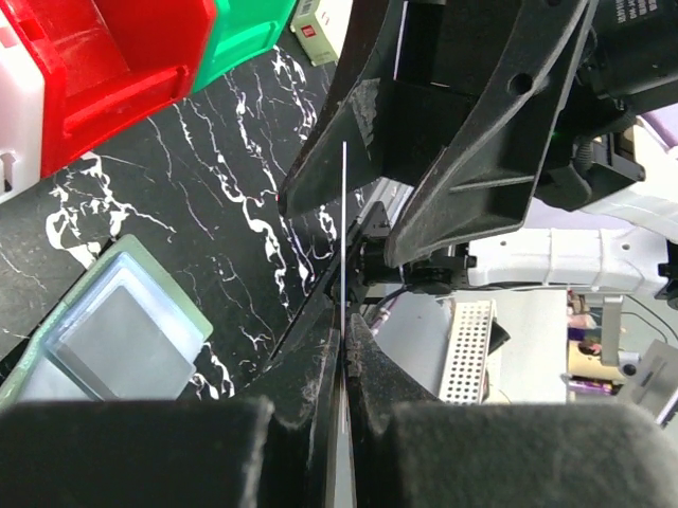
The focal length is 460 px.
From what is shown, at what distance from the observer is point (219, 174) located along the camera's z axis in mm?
378

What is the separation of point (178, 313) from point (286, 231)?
0.17 metres

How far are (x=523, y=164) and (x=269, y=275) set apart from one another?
288 millimetres

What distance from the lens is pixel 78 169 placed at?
273 mm

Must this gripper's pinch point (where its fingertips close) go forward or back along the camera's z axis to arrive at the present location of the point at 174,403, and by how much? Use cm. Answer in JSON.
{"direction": "back", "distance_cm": 11.6}

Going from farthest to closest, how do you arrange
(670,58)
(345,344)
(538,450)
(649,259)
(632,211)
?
1. (649,259)
2. (632,211)
3. (670,58)
4. (345,344)
5. (538,450)

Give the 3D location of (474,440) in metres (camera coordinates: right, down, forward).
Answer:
(0.009, 0.013, 0.031)

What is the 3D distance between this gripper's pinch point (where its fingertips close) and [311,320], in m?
0.36

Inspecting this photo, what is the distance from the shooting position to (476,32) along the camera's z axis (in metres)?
0.19

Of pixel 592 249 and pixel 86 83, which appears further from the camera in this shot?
pixel 592 249

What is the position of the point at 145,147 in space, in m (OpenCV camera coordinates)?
(-0.132, -0.073, 0.315)

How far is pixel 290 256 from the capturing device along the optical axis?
18.35 inches

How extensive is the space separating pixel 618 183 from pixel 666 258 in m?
0.19

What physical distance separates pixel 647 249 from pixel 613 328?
486mm

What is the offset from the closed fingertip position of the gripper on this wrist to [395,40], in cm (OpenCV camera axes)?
(2.5, -11.4, 5.3)

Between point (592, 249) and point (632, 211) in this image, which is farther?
point (592, 249)

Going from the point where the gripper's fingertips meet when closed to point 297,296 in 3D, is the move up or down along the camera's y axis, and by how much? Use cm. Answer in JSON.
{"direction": "down", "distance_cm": 2.5}

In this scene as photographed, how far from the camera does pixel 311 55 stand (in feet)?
1.65

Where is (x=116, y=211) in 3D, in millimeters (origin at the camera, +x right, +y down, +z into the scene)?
(-142, -27, 294)

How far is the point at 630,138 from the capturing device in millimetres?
317

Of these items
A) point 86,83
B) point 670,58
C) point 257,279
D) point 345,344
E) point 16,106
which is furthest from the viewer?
point 257,279

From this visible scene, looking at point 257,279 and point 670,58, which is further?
point 257,279

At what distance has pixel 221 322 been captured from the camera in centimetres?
37.5

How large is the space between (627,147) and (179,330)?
0.34 metres

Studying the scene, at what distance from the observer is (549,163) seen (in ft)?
0.95

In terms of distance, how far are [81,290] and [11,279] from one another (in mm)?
37

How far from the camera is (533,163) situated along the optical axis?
0.19 m
